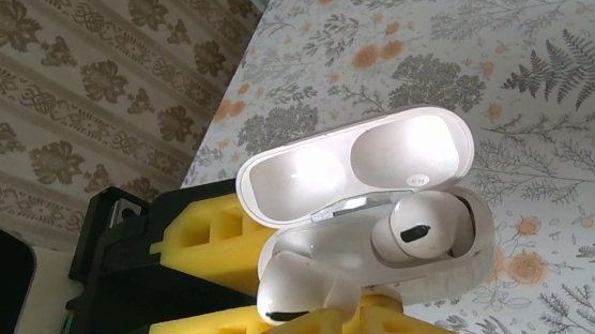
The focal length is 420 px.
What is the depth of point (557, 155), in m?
0.396
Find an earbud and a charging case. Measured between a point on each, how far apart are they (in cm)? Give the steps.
Earbud: at (429, 225), depth ≈ 9.6 cm
Charging case: at (322, 188), depth ≈ 10.7 cm
Offset across the image ≈ 2.6 cm
Depth offset = 10.7 − 9.6 = 1.1 cm
Distance = √(offset across the image² + depth offset²) = √(2.6² + 1.1²) = 2.8 cm
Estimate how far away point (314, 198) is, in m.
0.108
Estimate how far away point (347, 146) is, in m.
0.102
